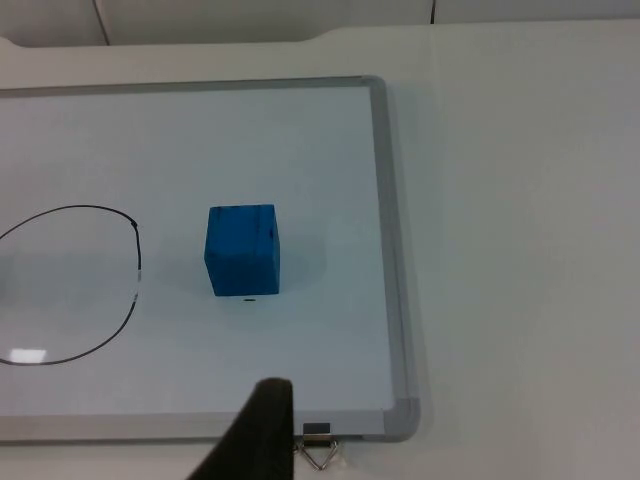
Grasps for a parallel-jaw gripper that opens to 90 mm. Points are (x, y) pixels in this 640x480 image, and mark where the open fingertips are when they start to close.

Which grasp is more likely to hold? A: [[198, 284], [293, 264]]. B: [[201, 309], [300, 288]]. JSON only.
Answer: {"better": "A", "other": "slips"}

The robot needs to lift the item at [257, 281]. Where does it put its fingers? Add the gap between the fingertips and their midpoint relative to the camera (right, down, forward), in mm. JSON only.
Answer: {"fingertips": [[199, 257], [292, 254]], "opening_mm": 70, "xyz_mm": [-55, -1, 459]}

